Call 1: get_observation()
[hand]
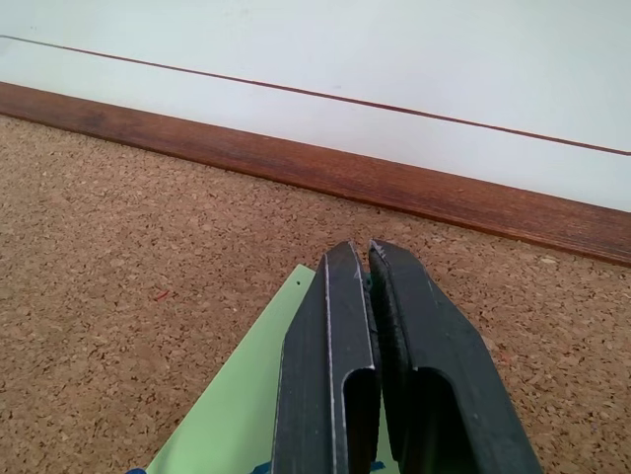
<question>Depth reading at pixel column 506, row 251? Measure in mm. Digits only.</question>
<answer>112</answer>
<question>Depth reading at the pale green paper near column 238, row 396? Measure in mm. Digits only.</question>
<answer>97</answer>
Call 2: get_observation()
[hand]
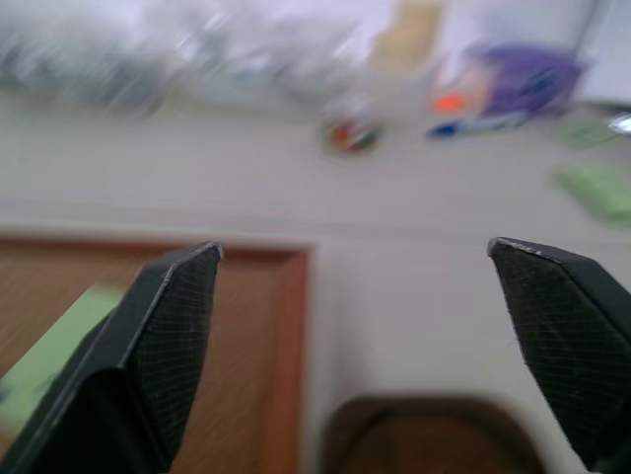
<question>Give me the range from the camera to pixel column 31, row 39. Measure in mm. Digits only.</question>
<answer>418</answer>
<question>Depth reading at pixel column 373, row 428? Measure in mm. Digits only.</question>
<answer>153</answer>
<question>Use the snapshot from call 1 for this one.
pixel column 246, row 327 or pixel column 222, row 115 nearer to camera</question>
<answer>pixel column 246, row 327</answer>
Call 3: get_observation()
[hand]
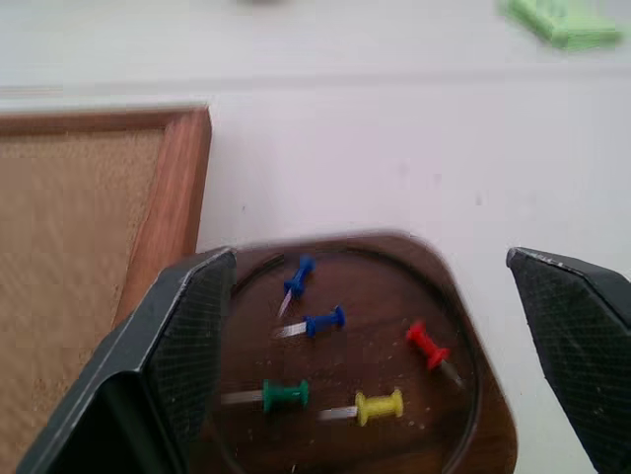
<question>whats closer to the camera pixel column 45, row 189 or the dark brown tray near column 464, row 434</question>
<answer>dark brown tray near column 464, row 434</answer>
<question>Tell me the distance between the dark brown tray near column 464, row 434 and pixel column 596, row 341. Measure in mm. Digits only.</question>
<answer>57</answer>
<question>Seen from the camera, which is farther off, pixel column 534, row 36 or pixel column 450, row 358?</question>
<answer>pixel column 534, row 36</answer>
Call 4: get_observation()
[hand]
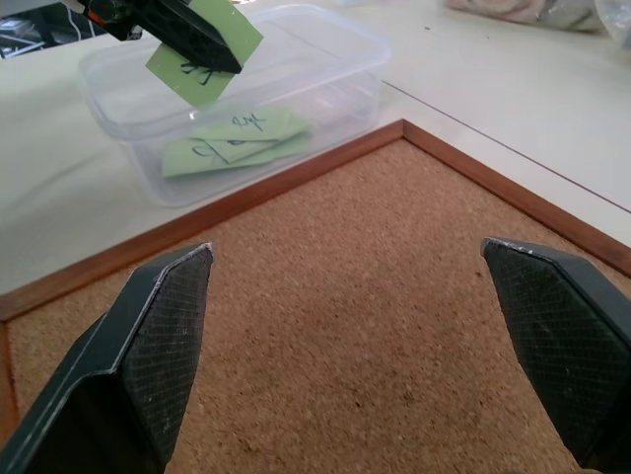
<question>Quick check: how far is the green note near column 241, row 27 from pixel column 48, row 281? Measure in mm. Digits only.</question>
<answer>187</answer>
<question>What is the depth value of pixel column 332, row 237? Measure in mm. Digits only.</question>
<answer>218</answer>
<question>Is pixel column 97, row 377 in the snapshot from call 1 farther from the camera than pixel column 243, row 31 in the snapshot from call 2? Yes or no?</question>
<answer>no</answer>
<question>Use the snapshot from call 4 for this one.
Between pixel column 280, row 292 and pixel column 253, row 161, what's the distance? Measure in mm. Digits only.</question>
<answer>119</answer>
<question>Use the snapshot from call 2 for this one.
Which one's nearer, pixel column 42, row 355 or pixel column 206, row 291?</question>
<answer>pixel column 206, row 291</answer>
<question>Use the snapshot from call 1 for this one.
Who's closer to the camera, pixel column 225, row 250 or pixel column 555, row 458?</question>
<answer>pixel column 555, row 458</answer>
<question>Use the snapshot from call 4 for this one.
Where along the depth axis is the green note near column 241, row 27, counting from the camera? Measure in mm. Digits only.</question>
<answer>246</answer>
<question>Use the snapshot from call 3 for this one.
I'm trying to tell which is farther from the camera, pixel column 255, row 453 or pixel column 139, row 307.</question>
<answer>pixel column 255, row 453</answer>
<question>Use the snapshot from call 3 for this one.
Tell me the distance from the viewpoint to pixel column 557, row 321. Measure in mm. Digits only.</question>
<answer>80</answer>
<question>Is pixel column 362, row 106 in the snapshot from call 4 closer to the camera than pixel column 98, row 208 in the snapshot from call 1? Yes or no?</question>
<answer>no</answer>
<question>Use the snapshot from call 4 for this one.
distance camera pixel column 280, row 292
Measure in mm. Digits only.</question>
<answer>191</answer>
